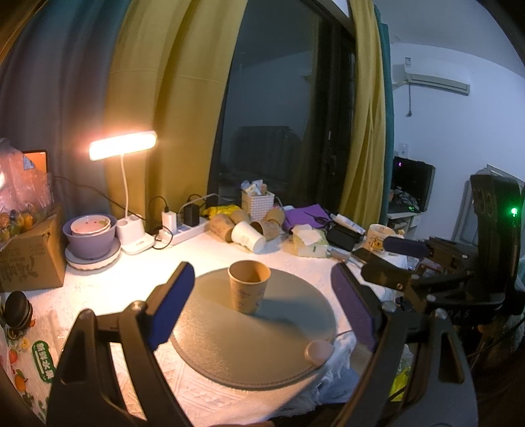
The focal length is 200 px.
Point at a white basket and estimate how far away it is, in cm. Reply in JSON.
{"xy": [256, 205], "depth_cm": 71.3}
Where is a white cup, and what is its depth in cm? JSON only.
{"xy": [245, 235], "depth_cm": 55.4}
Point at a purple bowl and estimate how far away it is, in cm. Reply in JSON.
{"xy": [90, 246], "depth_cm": 33.9}
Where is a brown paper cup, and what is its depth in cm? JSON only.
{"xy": [248, 276], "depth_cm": 36.5}
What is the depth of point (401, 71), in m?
1.487
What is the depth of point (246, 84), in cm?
72.0
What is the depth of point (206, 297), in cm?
36.2
